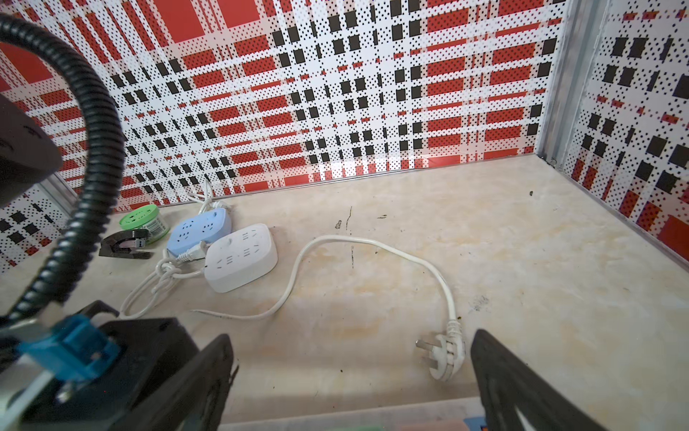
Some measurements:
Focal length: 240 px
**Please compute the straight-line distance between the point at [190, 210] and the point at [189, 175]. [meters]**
0.118

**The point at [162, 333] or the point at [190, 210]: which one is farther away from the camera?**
point at [190, 210]

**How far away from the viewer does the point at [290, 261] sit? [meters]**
0.369

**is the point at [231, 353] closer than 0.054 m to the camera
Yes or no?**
No

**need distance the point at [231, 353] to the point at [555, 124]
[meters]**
0.606

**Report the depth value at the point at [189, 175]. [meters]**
0.641

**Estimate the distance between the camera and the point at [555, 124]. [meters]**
0.458

